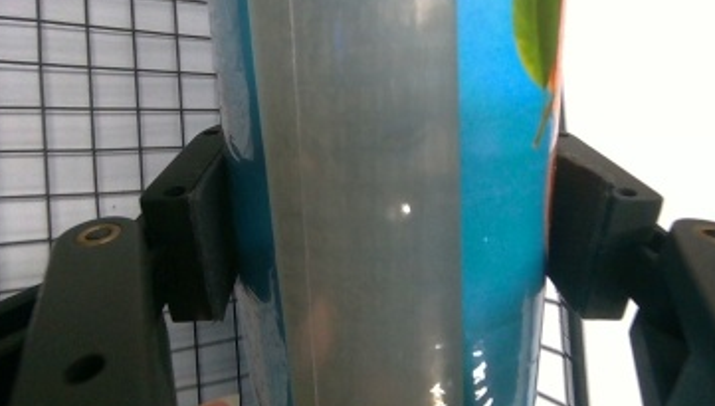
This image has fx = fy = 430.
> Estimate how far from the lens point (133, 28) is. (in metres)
approximately 0.162 m
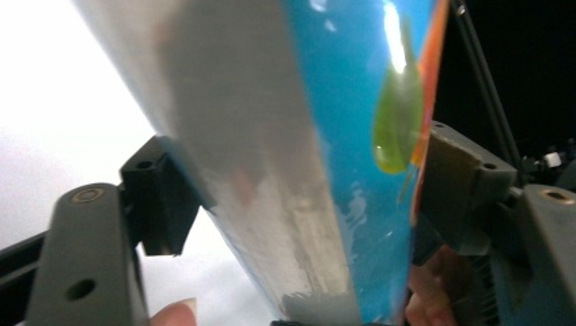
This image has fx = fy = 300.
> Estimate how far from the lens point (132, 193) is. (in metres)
approximately 0.075 m
